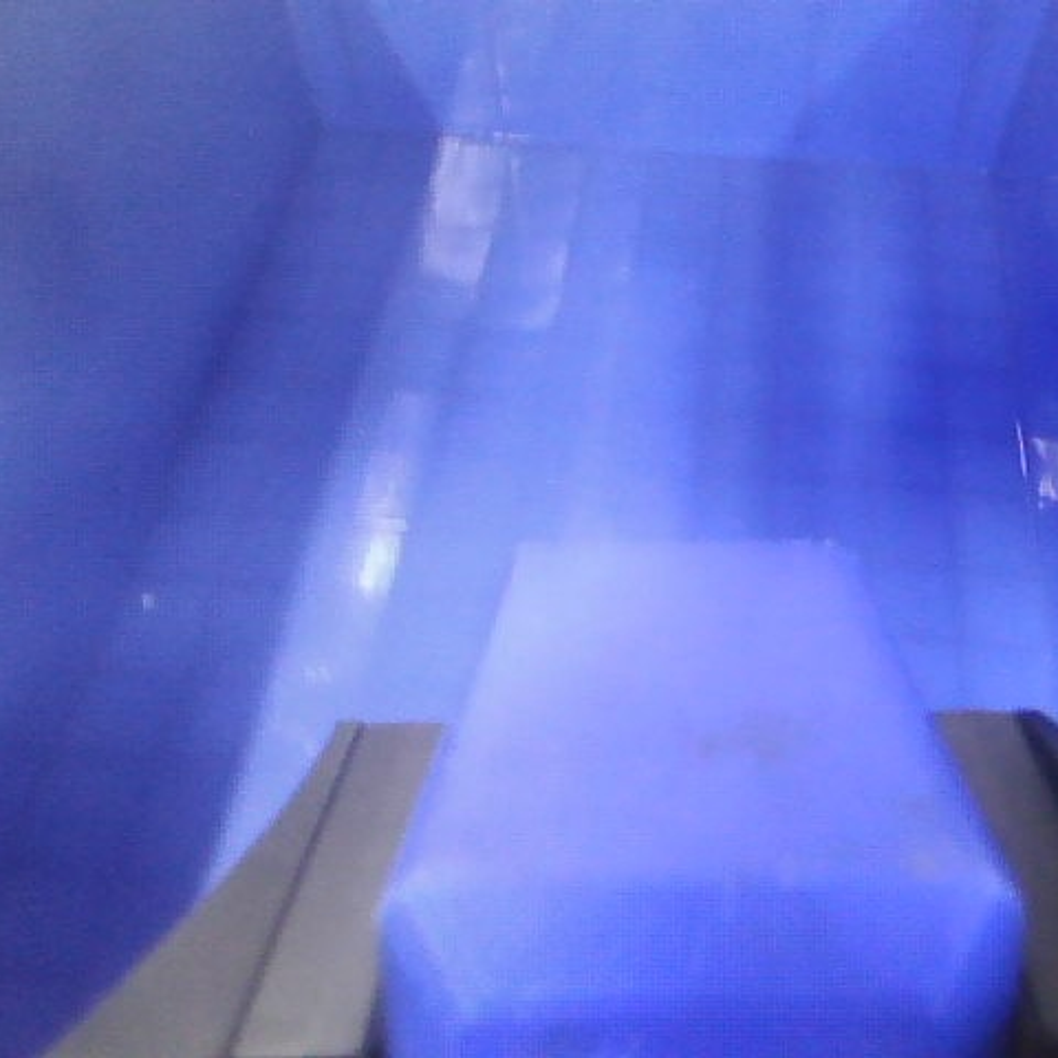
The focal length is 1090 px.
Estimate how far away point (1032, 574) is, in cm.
38.1
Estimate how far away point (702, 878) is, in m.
0.070
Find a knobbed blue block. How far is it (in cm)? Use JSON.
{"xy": [699, 838], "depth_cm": 7.3}
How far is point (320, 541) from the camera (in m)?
0.383
